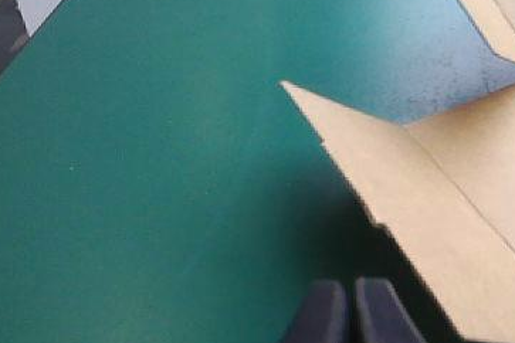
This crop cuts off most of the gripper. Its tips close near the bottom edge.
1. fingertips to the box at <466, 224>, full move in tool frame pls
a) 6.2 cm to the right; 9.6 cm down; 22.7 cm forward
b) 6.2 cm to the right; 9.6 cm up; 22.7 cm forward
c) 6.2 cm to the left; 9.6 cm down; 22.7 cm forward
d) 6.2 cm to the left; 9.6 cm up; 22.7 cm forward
a) 6.2 cm to the right; 9.6 cm down; 22.7 cm forward
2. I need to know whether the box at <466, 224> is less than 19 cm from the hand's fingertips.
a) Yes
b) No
b) No
